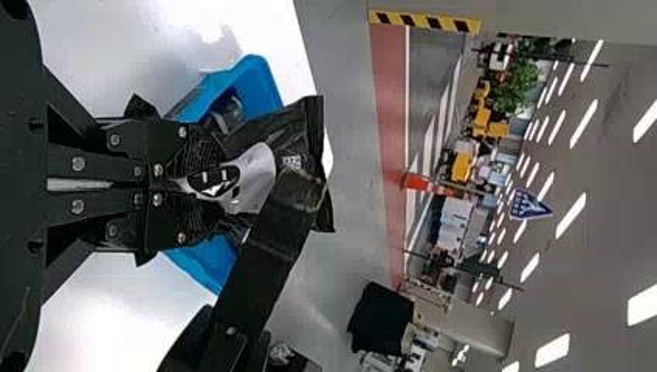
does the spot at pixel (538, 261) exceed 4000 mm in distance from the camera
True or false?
True

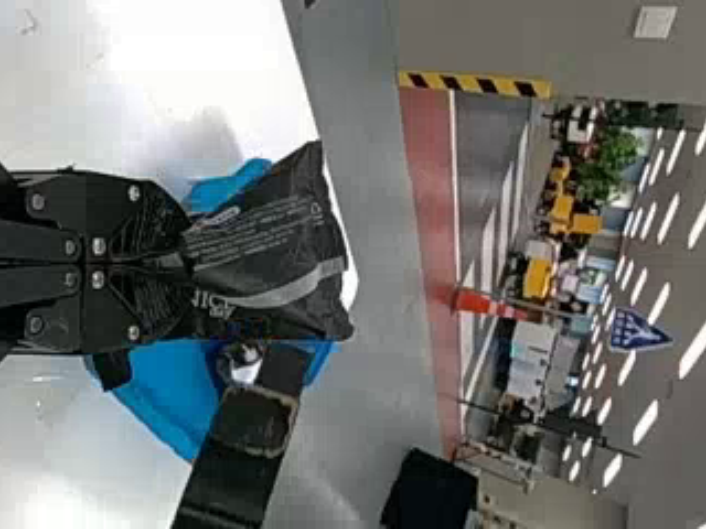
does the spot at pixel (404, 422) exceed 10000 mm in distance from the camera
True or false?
False

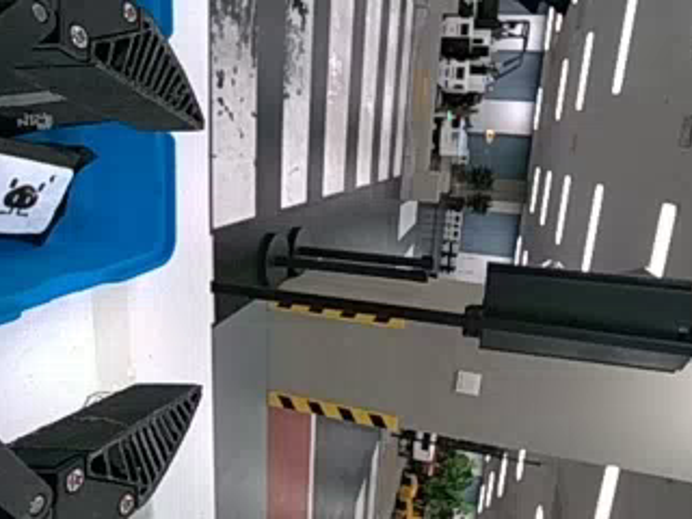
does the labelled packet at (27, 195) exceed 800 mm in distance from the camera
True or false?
False

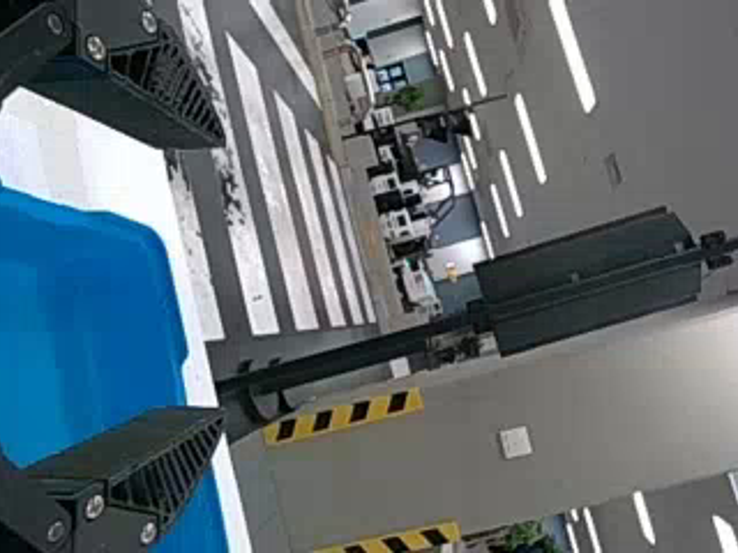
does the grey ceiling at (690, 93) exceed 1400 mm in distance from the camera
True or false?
True

